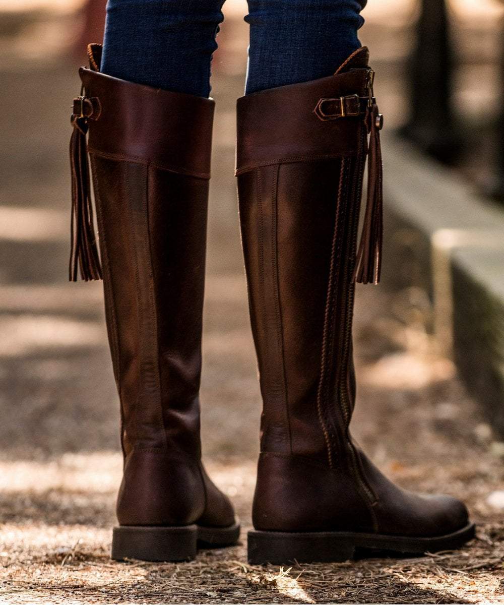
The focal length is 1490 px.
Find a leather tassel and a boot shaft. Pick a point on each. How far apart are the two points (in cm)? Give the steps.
Leather tassel: pixel (373, 207), depth: about 133.0 cm
Boot shaft: pixel (303, 251), depth: about 131.1 cm
Gap across the image: about 7.5 cm
Depth gap = 133.0 - 131.1 = 1.9 cm
Straight-line distance = sqrt(gap across the image^2 + depth gap^2) = sqrt(7.5^2 + 1.9^2) = 7.7 cm
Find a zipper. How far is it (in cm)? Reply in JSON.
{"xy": [347, 333], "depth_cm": 135.1}
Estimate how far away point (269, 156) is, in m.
1.30
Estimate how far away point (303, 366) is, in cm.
133.4
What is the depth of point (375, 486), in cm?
137.4
